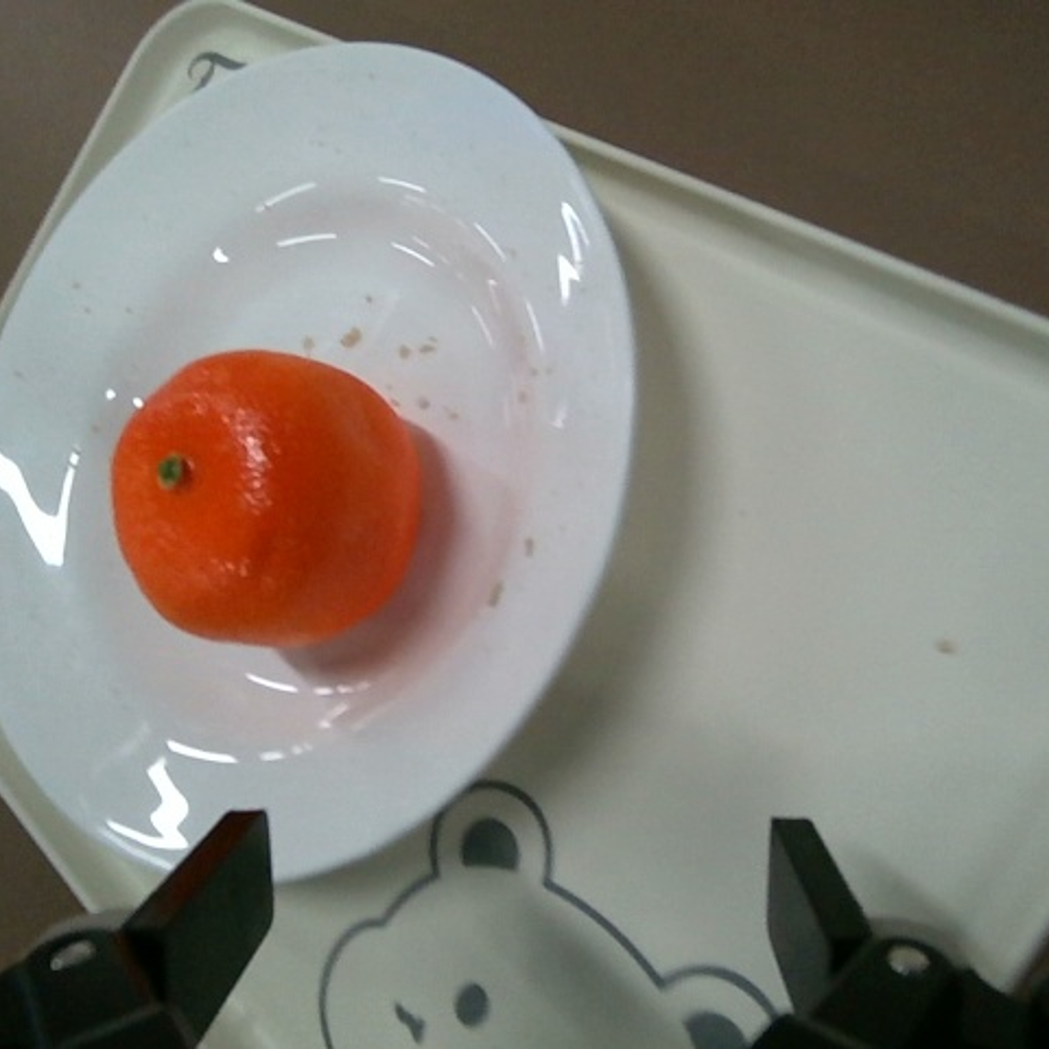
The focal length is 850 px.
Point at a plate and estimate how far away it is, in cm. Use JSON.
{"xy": [350, 206], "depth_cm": 24.5}
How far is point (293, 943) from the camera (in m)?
0.230
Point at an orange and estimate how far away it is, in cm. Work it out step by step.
Position in the image: (263, 470)
Endpoints: (112, 498), (420, 498)
Apparent span = 420 − 112 = 308 px
Actual span ≈ 7.2 cm
Distance from the camera = focal length × actual span ÷ apparent span = 850 × 7.2 ÷ 308 = 19.9 cm
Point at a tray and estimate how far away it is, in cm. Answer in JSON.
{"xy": [943, 569], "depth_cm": 18.3}
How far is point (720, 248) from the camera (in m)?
0.212
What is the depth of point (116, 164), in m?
0.267
